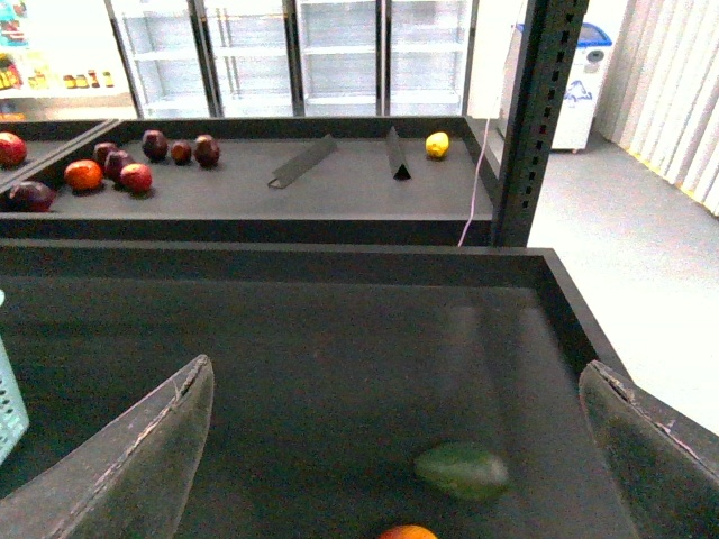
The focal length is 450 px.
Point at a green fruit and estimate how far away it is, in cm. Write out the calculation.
Location: (463, 469)
Opposite edges: (450, 494), (476, 443)
Span in pixels = sqrt((476 - 450)^2 + (494 - 443)^2) = 57 px
True span: about 5.8 cm
Distance = focal length * true span / span in pixels = 450 * 5.8 / 57 = 45.8 cm
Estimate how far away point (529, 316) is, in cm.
73.4
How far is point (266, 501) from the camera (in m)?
0.474
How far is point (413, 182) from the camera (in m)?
1.180
